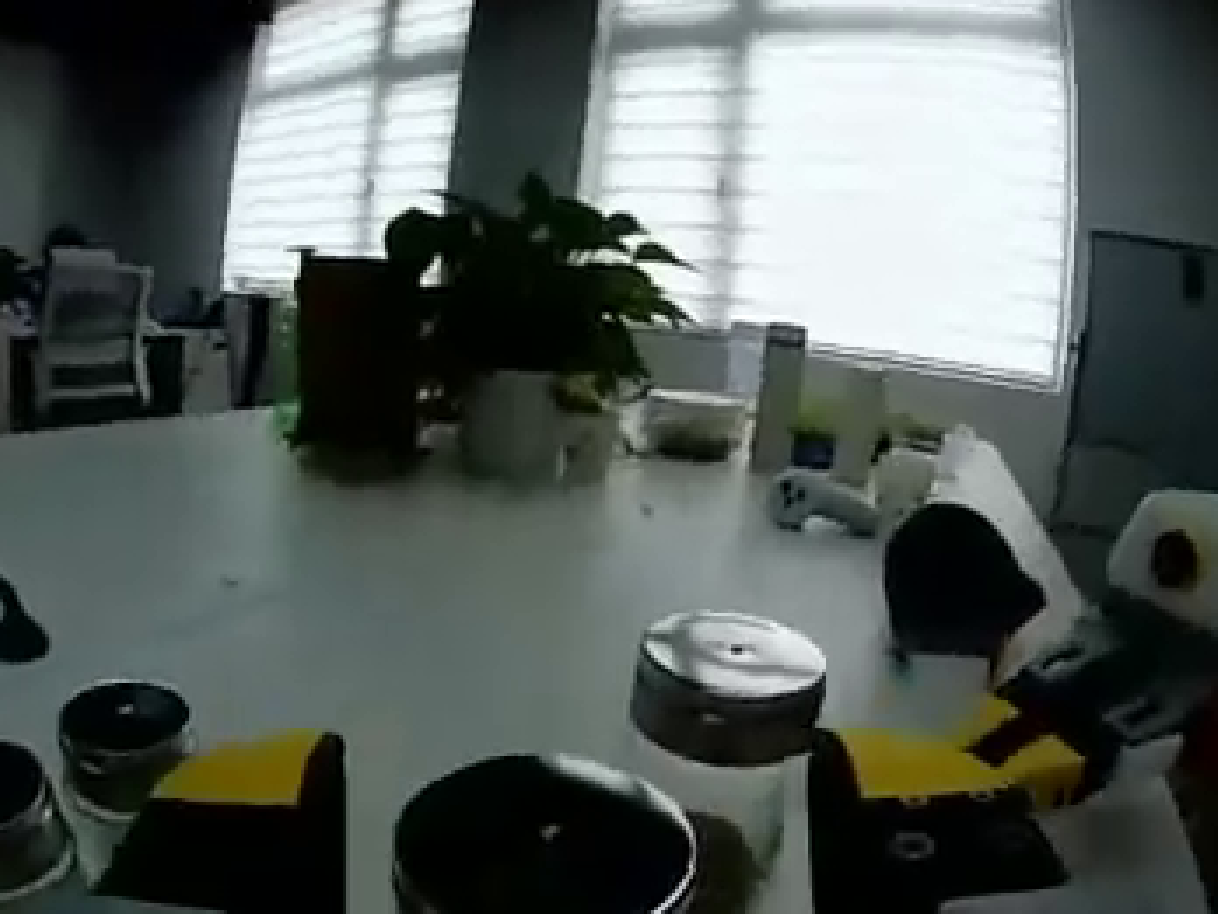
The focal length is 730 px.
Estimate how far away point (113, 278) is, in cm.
247.9
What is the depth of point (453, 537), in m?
0.658
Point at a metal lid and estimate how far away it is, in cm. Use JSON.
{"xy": [726, 691], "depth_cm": 17.7}
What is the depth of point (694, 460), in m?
1.141
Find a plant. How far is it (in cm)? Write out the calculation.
Position in the image: (540, 288)
Edge pixels: (425, 332), (671, 252)
Size in pixels = √((671 − 425)² + (332 − 252)²) = 259 px
True size ≈ 32.0 cm
Depth = focal length × true size / size in pixels = 730 × 32.0 / 259 = 90.2 cm
